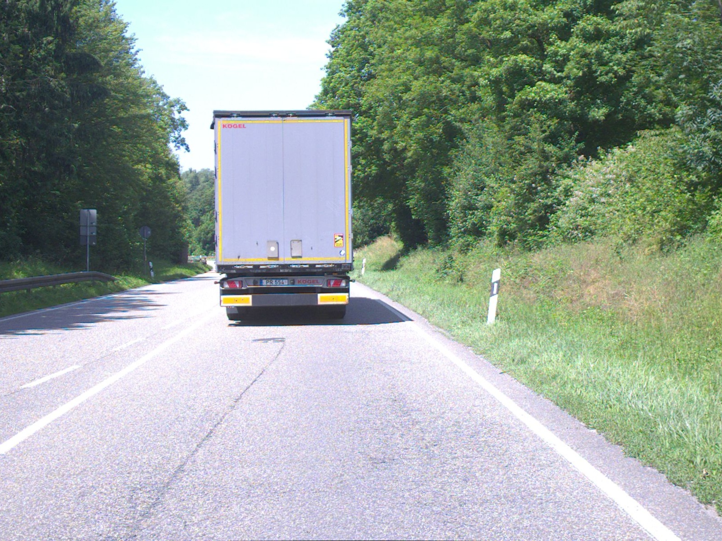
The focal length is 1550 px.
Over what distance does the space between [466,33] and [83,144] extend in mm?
17972

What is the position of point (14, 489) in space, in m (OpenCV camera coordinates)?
(-2.16, 1.36, 9.61)

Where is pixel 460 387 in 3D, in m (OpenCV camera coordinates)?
(1.06, 1.24, 16.50)

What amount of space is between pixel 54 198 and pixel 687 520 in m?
60.2

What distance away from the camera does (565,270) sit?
35.5 meters

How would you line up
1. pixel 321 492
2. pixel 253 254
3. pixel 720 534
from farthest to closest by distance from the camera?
1. pixel 253 254
2. pixel 321 492
3. pixel 720 534

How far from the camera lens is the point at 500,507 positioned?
9156 mm

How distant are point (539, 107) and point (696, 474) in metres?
40.1

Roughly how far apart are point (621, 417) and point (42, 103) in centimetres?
5344

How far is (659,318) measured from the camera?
21989 mm

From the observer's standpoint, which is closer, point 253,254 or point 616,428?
point 616,428

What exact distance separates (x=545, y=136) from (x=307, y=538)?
38.0 meters

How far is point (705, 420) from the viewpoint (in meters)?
12.2

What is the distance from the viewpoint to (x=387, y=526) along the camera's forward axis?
8408mm

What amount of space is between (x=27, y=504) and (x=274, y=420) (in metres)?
4.46

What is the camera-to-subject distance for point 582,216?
41708 millimetres

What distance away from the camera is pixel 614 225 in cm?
3958

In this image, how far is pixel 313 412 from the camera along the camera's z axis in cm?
1405

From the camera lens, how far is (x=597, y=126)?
47.9 metres

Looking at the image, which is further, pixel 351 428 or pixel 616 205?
pixel 616 205

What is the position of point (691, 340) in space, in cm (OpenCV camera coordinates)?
(458, 96, 2144)

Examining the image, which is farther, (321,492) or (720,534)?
(321,492)

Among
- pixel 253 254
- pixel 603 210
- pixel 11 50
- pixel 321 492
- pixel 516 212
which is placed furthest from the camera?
pixel 516 212
